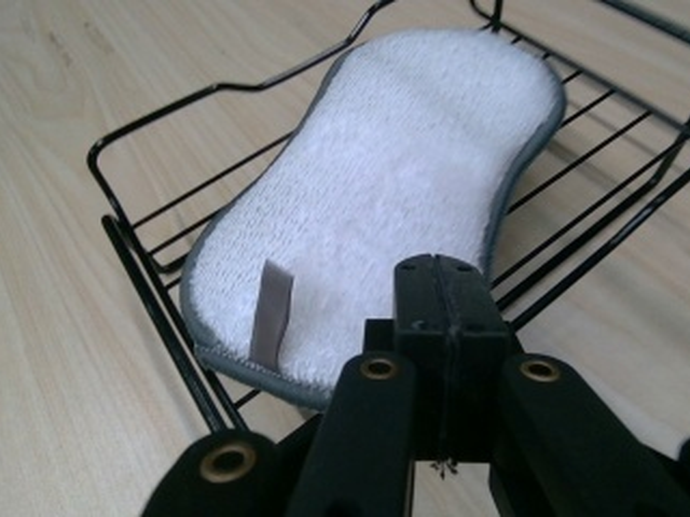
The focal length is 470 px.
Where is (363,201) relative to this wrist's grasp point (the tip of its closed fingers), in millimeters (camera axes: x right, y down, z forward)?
(-12, -25, 38)

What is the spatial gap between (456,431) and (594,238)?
14.7 centimetres

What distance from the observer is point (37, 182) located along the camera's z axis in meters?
0.260

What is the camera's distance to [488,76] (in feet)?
0.569

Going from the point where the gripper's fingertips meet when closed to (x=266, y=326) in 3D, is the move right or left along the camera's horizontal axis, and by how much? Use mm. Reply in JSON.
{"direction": "left", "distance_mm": 36}

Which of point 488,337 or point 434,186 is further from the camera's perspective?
point 434,186

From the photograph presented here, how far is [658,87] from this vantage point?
233mm

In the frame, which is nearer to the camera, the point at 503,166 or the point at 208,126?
the point at 503,166

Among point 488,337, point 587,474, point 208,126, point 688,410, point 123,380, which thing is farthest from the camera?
point 208,126

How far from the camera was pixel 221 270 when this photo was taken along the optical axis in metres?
0.142

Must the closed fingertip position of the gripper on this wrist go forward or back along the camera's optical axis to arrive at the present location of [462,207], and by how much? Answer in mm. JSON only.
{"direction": "forward", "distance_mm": 32}

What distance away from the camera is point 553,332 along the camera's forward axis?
0.560 feet

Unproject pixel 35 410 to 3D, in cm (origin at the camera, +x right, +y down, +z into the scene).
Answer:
(-11.8, 5.8, 18.9)

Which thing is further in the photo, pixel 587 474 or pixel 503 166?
pixel 503 166

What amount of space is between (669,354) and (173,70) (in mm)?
302

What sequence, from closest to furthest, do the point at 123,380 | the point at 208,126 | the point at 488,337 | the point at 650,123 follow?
the point at 488,337, the point at 123,380, the point at 650,123, the point at 208,126

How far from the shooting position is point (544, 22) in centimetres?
27.5

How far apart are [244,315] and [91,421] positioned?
4.16 inches

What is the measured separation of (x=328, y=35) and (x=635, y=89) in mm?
182

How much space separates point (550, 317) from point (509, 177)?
0.059m

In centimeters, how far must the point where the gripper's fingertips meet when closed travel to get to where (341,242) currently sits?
3.5

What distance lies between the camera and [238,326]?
115mm

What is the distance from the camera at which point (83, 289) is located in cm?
21.6

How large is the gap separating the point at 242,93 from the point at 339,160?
14.1 cm

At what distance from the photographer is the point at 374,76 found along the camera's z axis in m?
0.179

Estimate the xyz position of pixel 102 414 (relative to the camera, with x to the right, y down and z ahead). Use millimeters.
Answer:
(-90, 59, 183)

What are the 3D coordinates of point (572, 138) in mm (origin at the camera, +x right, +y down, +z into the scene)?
(112, -59, 221)
